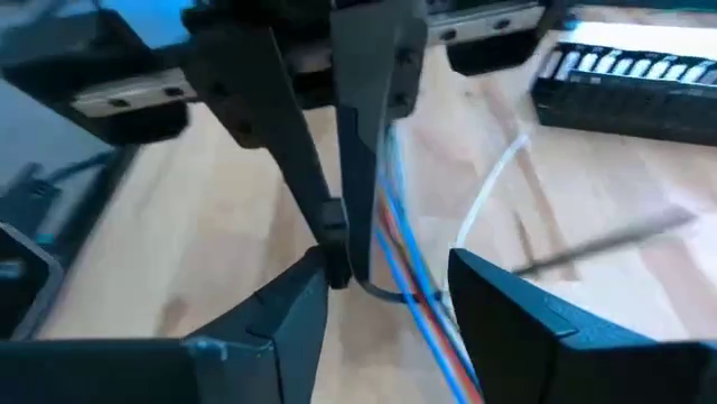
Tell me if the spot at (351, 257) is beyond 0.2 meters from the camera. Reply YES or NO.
NO.
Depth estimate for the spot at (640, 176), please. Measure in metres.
0.260
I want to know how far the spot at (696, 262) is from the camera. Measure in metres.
0.215
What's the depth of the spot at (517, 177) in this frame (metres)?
0.251
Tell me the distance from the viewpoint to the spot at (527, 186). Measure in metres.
0.246
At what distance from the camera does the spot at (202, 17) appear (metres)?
0.110
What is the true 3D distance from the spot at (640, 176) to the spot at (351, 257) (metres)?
0.258
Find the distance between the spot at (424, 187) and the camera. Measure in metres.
0.240
